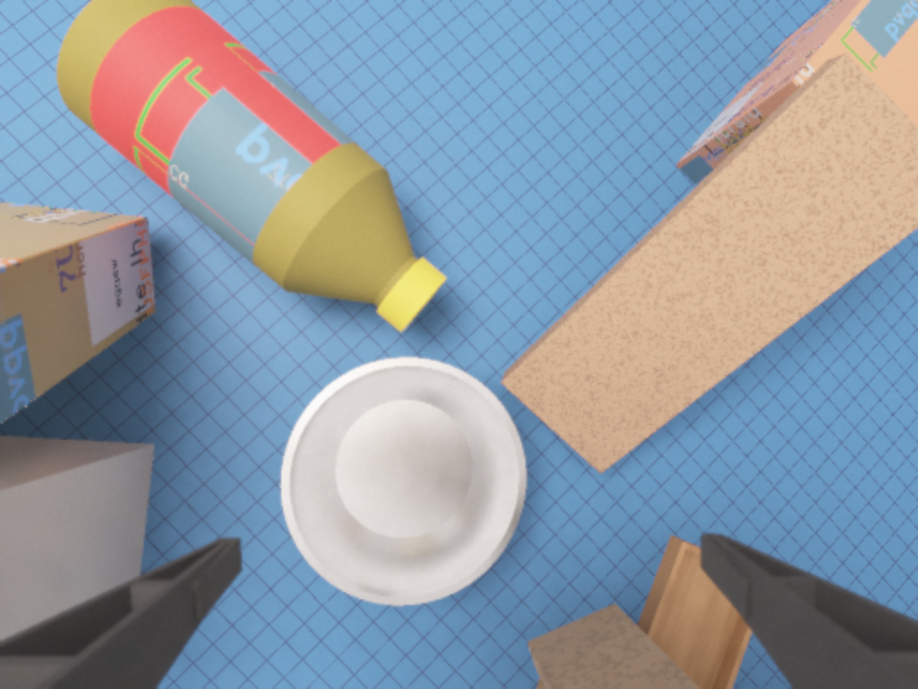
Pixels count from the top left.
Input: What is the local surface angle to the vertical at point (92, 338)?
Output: 0 deg
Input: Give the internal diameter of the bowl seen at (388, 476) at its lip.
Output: 93 mm
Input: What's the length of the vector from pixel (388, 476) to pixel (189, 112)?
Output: 164 mm
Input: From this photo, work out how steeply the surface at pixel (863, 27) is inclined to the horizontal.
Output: 0 deg
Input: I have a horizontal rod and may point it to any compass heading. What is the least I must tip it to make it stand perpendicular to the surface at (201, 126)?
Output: 77 deg
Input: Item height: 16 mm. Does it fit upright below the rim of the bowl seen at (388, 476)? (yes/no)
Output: yes
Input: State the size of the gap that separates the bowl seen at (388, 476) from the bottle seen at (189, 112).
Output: 11 mm
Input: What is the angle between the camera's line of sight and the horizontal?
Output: 82 deg
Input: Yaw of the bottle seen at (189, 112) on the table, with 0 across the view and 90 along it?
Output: 40 deg
